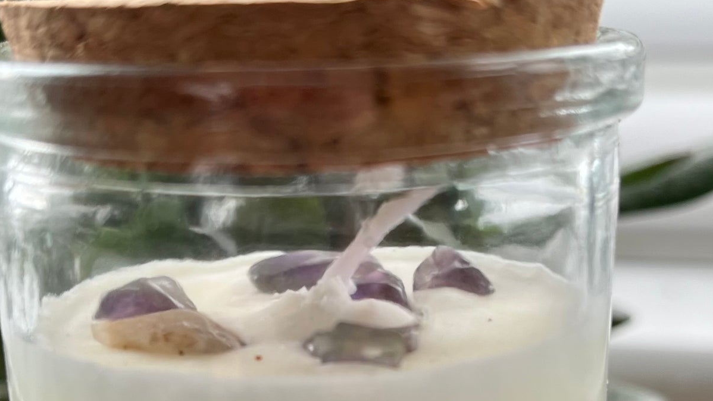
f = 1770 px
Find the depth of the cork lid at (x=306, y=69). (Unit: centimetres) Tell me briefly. Close to 17.6 centimeters.
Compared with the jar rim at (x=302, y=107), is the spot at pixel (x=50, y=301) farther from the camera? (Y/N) Y.
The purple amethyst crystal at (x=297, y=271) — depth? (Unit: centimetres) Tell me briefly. About 19.5 centimeters from the camera.
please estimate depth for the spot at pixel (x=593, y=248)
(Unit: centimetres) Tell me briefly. 20.6 centimeters, roughly.
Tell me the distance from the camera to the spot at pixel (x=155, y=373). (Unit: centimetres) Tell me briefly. Its depth is about 18.8 centimeters.
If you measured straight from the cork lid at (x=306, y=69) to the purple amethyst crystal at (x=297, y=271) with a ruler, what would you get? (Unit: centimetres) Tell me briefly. Looks like 2.7 centimeters.
